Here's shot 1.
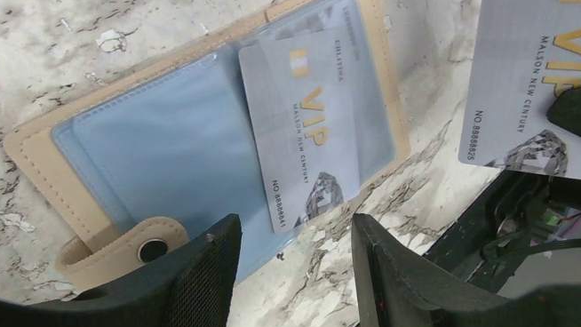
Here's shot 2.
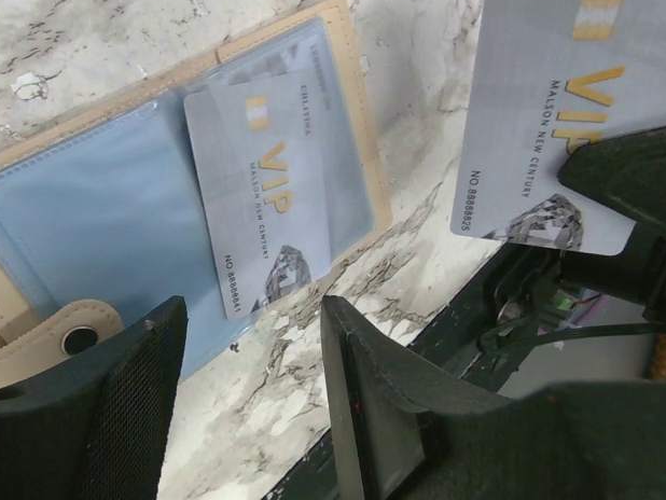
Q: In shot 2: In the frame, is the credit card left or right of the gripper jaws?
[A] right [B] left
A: A
